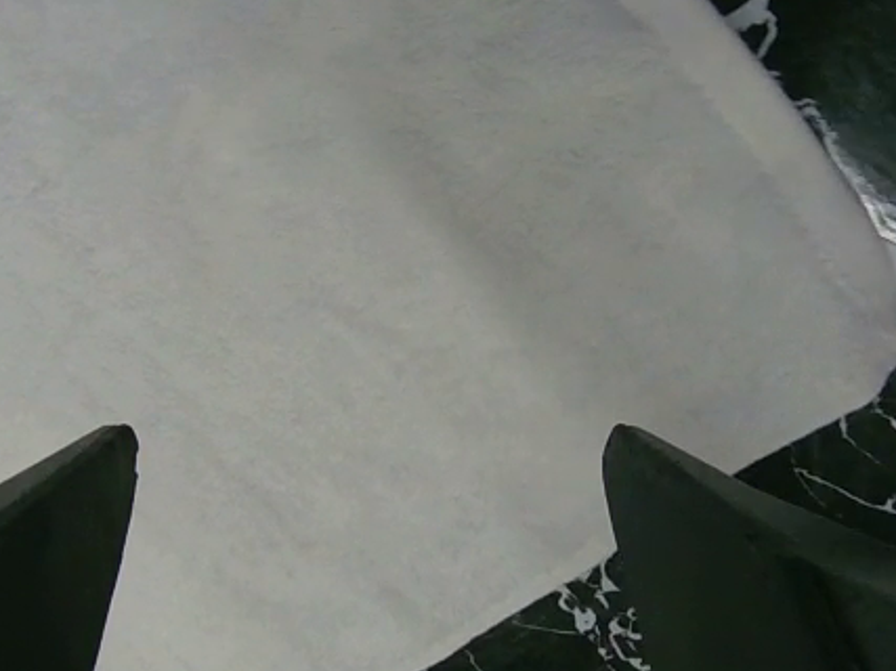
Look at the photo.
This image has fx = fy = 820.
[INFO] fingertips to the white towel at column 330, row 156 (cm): 14.0
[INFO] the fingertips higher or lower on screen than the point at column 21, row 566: higher
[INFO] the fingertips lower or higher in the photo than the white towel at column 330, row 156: lower
